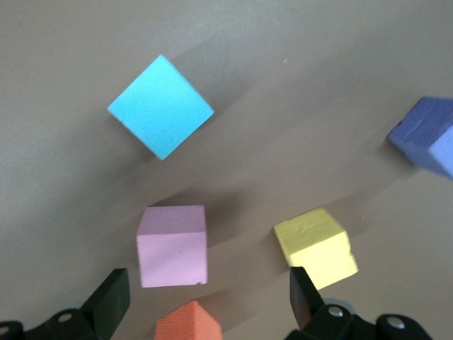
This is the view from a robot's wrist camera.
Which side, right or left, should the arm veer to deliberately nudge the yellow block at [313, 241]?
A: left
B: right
B
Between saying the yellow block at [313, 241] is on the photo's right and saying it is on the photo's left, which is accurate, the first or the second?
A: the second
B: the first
B
